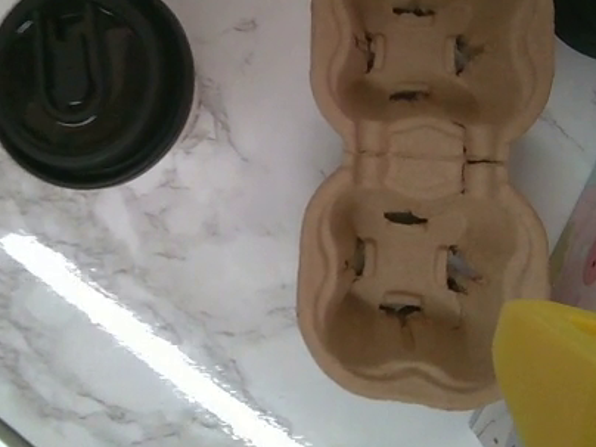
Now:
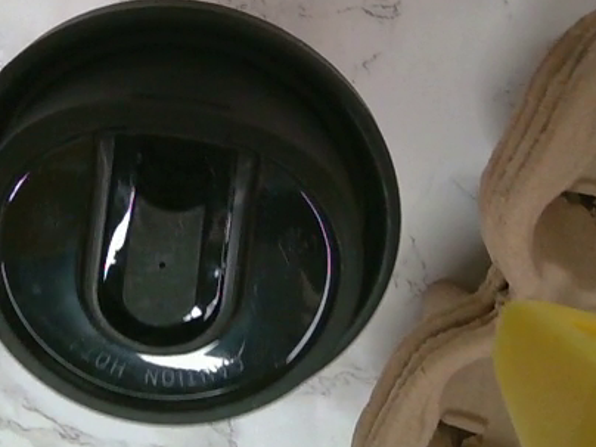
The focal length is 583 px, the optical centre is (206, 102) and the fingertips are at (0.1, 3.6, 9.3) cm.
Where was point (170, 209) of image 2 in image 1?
[66, 41]
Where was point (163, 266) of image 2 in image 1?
[69, 68]
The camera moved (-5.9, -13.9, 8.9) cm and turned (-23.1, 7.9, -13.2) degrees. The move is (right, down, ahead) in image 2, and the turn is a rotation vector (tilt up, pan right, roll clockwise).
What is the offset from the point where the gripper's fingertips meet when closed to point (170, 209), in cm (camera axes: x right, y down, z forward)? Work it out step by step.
In image 1: (66, 41)
Lens distortion: small
Without the rotation = (66, 41) rotated by (23.1, -7.9, 13.2) degrees = (0, -280)
Disparity in y = -280 - 209 = -489 px
Pixels from centre = -280 - 102 = -382 px
Depth = (focal length × move down - pixels from centre × move ahead) / disparity = (583 × (-13.9) - (-382) × 8.9) / (-489) = (-8103.7 - (-3399.8)) / (-489) = -4703.9 / (-489) = 9.6 cm
Right of the camera = (x - centre x) × depth / focal length = (170 - 206) × 9.6 / 583 = -0.6 cm
Down from the camera = (y - centre y) × depth / focal length = (209 - 102) × 9.6 / 583 = 1.8 cm
From the fingertips = (right, down, depth) - fingertips = (-0.6, 1.8, 9.6) - (0.1, 3.6, 9.3) = (-0.7, -1.8, 0.3) cm
Is that point where the fingertips would close? maybe
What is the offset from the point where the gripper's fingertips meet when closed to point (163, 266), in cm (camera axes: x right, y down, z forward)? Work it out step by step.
In image 1: (69, 68)
Lens distortion: small
Without the rotation = (69, 68) rotated by (23.1, -7.9, 13.2) degrees = (0, -243)
Disparity in y = -243 - 266 = -509 px
Pixels from centre = -243 - 102 = -345 px
Depth = (focal length × move down - pixels from centre × move ahead) / disparity = (583 × (-13.9) - (-345) × 8.9) / (-509) = (-8103.7 - (-3070.5)) / (-509) = -5033.2 / (-509) = 9.9 cm
Right of the camera = (x - centre x) × depth / focal length = (163 - 206) × 9.9 / 583 = -0.7 cm
Down from the camera = (y - centre y) × depth / focal length = (266 - 102) × 9.9 / 583 = 2.8 cm
From the fingertips = (right, down, depth) - fingertips = (-0.7, 2.8, 9.9) - (0.1, 3.6, 9.3) = (-0.8, -0.8, 0.6) cm
Is that point where the fingertips would close? maybe
